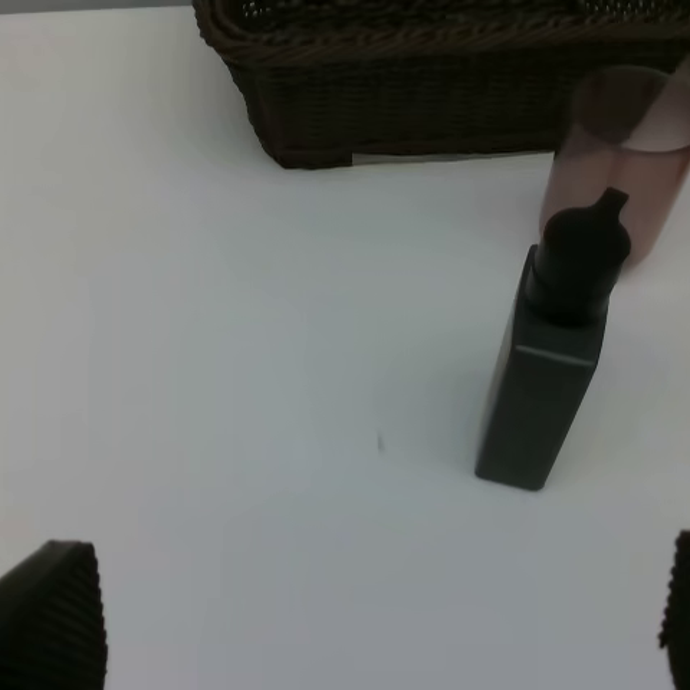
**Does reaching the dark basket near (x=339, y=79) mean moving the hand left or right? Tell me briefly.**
My answer: left.

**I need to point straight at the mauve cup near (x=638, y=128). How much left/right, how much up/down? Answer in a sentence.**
Go 14.5 centimetres to the right and 0.1 centimetres up.

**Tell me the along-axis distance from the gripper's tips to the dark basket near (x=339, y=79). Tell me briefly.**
Something like 38.6 centimetres.

